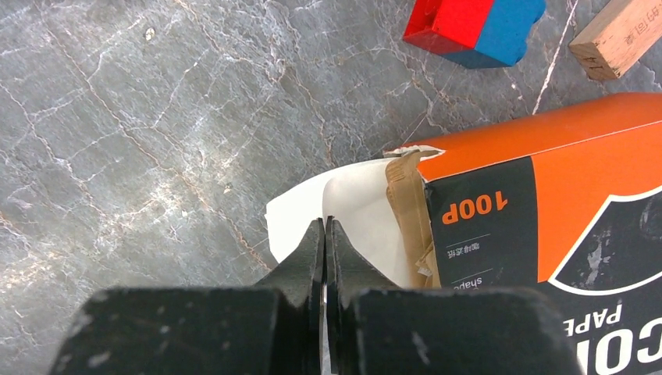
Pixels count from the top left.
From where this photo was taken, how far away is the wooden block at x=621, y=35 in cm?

15.4 cm

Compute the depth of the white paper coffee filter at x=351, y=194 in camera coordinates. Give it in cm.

15.6 cm

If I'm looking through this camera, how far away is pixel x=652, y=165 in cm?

12.8 cm

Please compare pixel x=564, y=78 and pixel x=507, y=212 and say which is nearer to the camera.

Pixel x=507, y=212

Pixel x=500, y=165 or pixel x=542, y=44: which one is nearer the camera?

Pixel x=500, y=165

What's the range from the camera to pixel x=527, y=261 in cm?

13.3 cm

